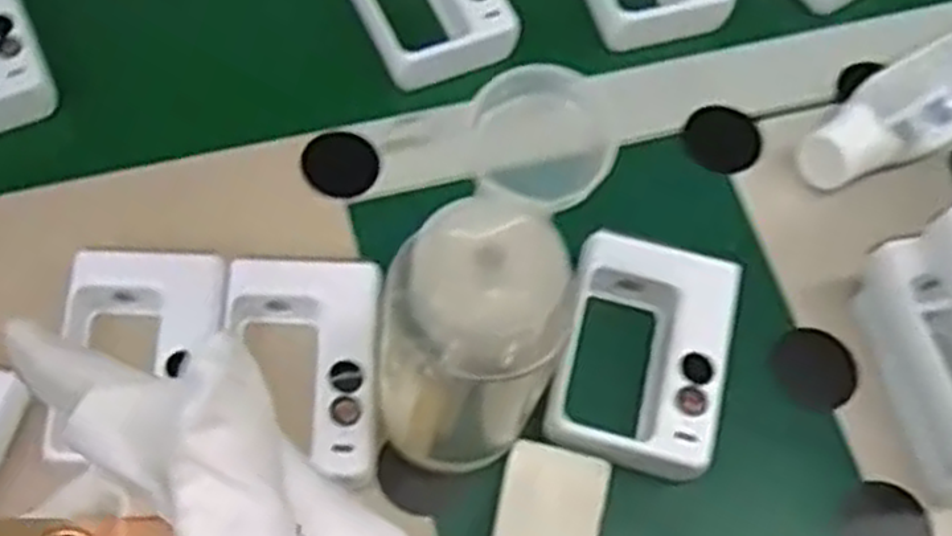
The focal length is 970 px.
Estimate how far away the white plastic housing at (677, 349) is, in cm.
41.2
